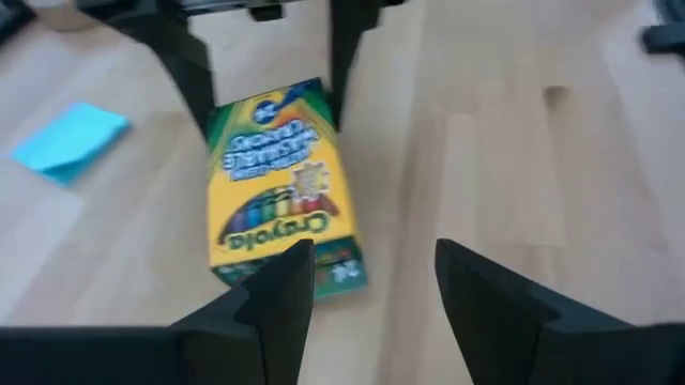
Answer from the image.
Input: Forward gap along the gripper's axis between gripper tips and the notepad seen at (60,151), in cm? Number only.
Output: 18.7
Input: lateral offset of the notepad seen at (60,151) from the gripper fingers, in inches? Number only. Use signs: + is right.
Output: -9.9
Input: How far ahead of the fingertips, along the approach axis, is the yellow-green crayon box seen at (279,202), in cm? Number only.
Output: 5.0
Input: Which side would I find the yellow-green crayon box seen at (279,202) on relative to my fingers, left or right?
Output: left
